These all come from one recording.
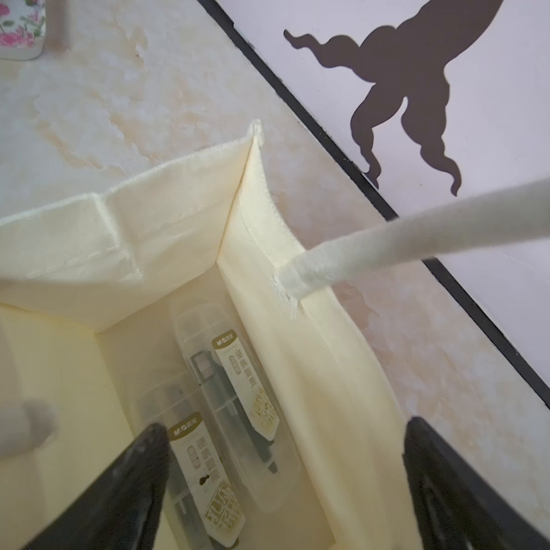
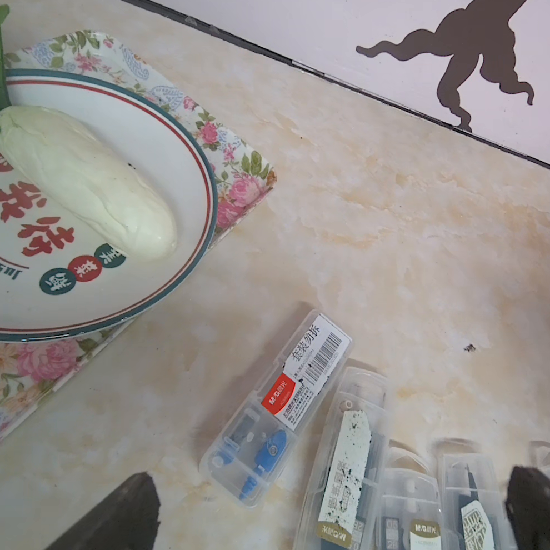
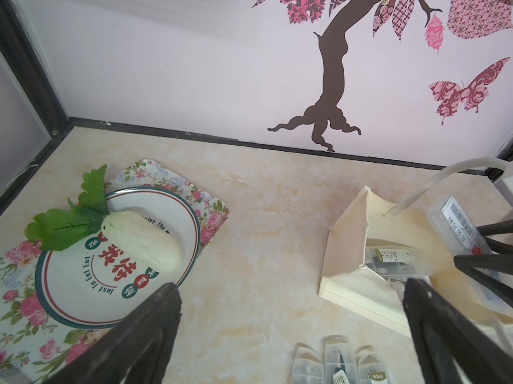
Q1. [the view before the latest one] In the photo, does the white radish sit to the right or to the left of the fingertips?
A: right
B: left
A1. B

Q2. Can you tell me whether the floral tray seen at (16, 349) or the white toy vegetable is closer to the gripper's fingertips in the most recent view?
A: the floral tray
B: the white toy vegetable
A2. B

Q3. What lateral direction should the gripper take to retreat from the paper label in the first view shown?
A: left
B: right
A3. B

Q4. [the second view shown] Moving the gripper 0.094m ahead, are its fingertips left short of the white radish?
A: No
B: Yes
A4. B

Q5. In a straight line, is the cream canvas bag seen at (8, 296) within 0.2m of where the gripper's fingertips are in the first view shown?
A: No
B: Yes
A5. B

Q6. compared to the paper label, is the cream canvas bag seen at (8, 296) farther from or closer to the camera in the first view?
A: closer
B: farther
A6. A

